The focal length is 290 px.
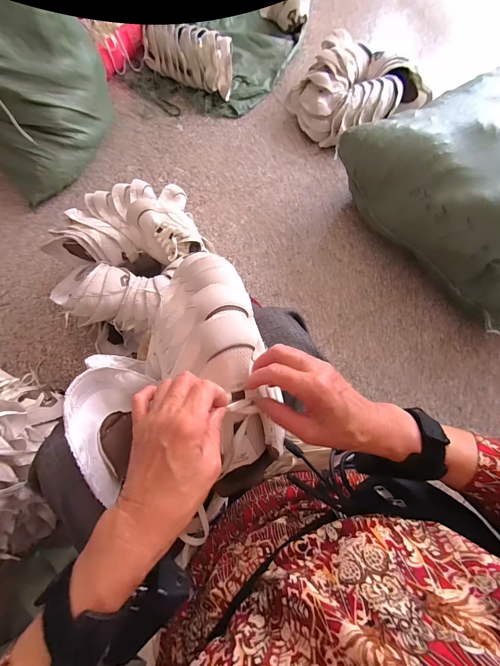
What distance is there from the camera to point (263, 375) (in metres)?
0.28

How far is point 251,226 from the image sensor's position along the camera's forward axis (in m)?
1.04

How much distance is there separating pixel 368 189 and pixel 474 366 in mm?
636

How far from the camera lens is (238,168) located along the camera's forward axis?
111.3cm

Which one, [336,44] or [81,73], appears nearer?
[81,73]

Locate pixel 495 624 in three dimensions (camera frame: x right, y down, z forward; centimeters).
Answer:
(14.7, 17.4, 17.6)

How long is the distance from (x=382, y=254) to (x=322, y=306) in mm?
302

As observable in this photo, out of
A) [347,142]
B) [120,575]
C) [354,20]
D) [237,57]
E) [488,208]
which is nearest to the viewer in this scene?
[120,575]

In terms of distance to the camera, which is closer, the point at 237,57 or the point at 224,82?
the point at 224,82

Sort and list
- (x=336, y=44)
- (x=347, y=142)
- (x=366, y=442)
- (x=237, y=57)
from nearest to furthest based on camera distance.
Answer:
(x=366, y=442) → (x=347, y=142) → (x=336, y=44) → (x=237, y=57)

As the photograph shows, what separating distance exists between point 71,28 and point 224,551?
1.34 metres

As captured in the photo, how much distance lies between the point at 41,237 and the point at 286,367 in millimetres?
1099

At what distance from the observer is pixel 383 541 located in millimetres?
244

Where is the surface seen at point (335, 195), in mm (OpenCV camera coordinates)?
(316, -508, 1087)

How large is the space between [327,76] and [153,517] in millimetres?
1425

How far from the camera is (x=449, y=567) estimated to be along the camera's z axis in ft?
0.72

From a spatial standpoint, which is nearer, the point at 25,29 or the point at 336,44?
the point at 25,29

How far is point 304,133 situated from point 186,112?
48.6 cm

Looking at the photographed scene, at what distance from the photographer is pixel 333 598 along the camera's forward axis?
215 millimetres

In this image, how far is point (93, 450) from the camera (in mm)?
342

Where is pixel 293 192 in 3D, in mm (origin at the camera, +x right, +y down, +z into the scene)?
(160, -520, 1087)

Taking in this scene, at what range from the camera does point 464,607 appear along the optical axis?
190mm

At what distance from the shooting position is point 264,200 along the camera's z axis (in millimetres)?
1079
